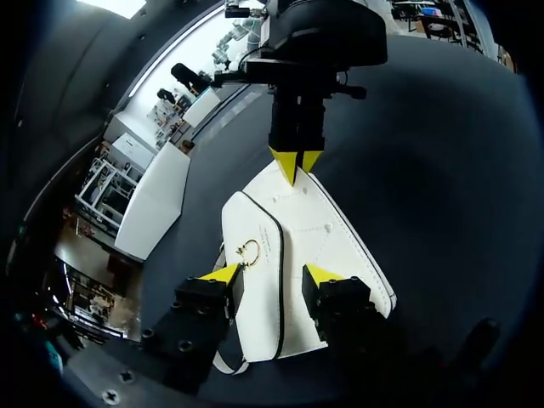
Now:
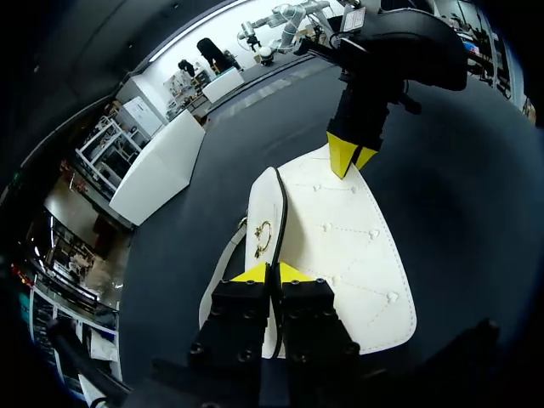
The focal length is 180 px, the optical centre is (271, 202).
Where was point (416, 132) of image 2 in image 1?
[381, 114]
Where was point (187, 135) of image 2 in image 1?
[173, 166]
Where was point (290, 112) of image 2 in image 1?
[260, 125]
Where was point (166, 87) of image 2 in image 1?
[150, 118]
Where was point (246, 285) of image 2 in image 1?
on the gripper
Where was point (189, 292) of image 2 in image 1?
hidden
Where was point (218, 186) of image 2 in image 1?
[205, 211]
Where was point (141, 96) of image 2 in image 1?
[128, 132]
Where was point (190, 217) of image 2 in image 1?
[186, 244]
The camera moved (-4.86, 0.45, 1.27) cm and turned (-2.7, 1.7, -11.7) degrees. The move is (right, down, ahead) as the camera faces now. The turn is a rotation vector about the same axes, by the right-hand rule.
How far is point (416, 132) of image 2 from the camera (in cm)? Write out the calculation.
Match in image 1: (381, 114)
Lens distortion: too large to triangulate
Depth ≈ 21.1 cm
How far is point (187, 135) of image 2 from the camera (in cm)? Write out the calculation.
Match in image 1: (173, 166)
Lens distortion: too large to triangulate
Depth ≈ 56.2 cm
